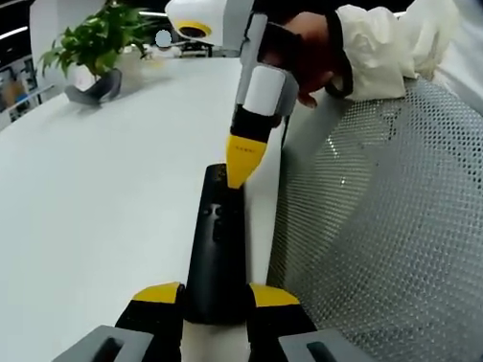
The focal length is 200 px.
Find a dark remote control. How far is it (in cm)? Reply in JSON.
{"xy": [214, 293], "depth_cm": 10.4}
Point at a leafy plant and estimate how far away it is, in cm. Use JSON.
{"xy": [95, 44], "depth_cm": 39.5}
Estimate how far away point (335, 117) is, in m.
0.18
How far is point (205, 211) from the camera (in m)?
0.15
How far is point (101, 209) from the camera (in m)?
0.18
